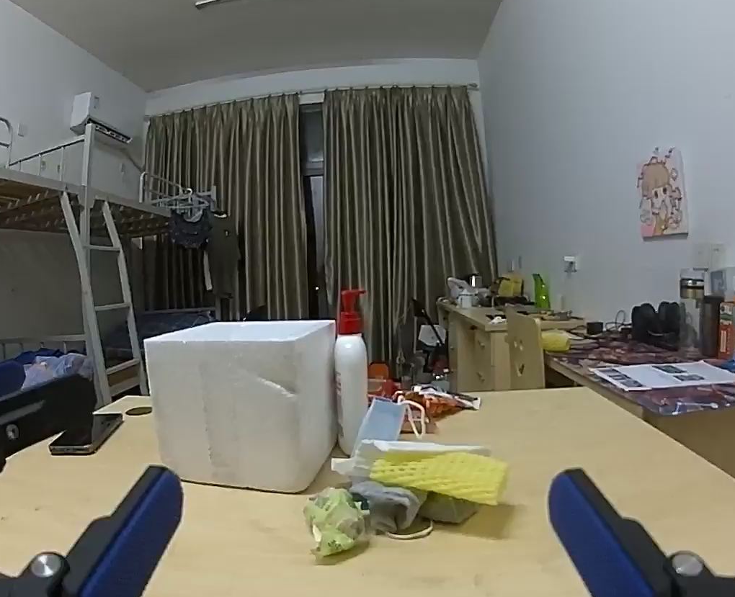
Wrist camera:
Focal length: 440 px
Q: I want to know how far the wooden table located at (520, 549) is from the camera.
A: About 29.8 centimetres.
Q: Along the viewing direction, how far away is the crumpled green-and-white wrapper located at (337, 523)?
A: Depth: 31.2 centimetres.
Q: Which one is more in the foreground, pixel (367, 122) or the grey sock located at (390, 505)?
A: the grey sock located at (390, 505)
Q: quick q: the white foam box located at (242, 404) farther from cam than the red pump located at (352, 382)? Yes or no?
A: No
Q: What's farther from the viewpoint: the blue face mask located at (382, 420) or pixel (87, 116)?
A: My answer is pixel (87, 116).
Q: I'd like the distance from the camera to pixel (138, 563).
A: 7.5 centimetres.
